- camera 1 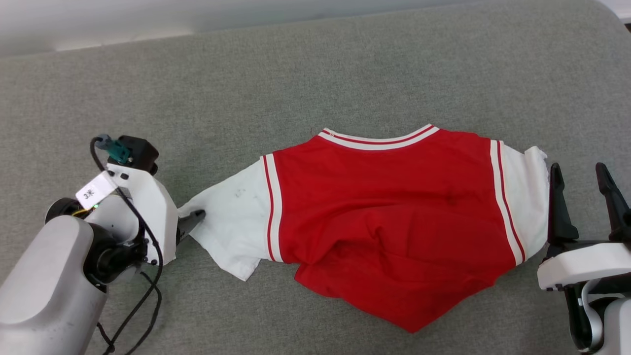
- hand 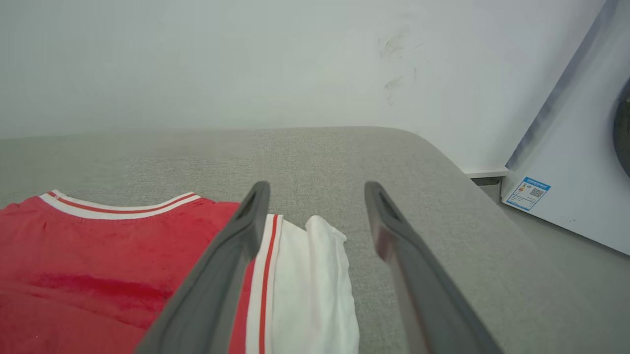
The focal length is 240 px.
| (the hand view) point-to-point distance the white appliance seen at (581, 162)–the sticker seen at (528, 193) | 0.156 m |
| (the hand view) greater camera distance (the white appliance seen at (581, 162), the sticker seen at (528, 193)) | The sticker |
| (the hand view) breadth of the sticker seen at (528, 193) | 0.106 m |
